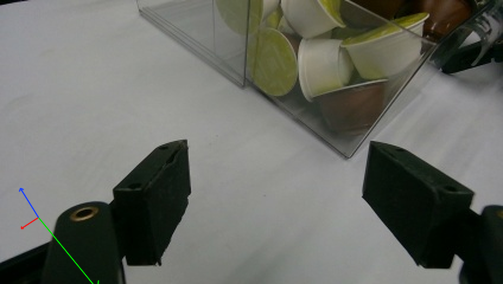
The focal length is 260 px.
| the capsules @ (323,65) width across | 5.2 centimeters |
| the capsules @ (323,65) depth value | 23.3 centimeters |
